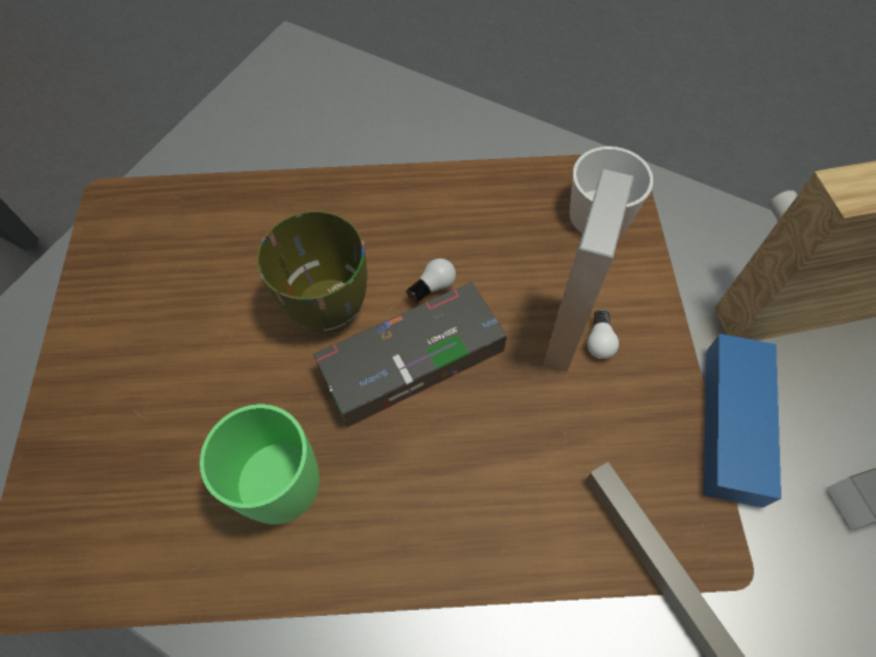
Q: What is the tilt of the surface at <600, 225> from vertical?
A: 90°
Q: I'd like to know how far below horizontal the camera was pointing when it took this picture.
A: 62°
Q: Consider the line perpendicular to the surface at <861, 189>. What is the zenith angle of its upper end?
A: 0°
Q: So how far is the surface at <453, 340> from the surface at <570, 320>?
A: 3.4 inches
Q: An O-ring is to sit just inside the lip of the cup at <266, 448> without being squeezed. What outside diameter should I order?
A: 2.3 inches
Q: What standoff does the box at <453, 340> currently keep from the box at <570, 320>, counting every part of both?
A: 1.2 inches
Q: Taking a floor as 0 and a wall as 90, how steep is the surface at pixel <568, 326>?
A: 90°
